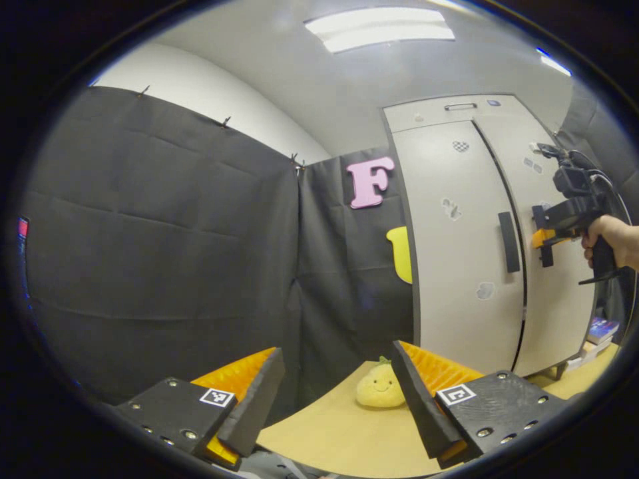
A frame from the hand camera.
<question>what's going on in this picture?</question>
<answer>a fisheye view from a gripper shows a smiling yellow plush toy on a wooden surface, with black curtains, a pale cabinet and a hand holding another gripper device off to the right.</answer>
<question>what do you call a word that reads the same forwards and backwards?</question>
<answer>it's called a palindrome, like 'level'.</answer>
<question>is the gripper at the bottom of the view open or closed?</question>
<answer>it's open, with a clear gap between the two fingers.</answer>
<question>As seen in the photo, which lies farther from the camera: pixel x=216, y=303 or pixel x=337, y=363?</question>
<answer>Pixel x=337, y=363</answer>
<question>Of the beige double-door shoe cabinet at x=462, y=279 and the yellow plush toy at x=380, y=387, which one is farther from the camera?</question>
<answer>The yellow plush toy</answer>
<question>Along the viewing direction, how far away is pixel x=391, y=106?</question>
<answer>575 mm</answer>
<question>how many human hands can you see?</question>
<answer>just one</answer>
